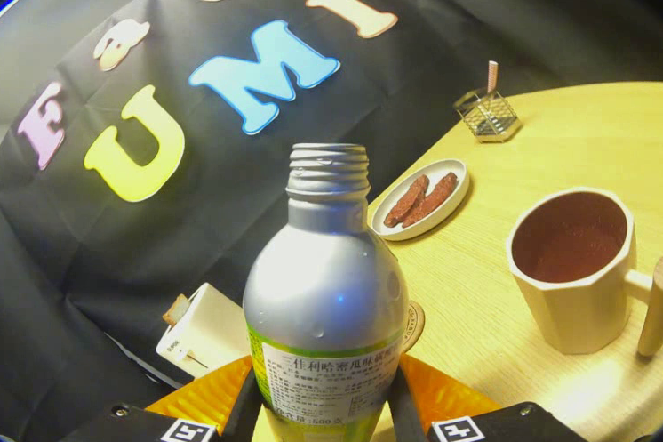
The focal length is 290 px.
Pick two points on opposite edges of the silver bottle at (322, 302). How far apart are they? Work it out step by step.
Actual size ~ 5.7 cm
Endpoints: (244, 317), (404, 288)
Size in pixels = sqrt((404 - 244)**2 + (317 - 288)**2) = 163 px
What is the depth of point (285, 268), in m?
0.091
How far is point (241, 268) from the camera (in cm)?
72.7
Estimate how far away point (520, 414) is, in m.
0.063
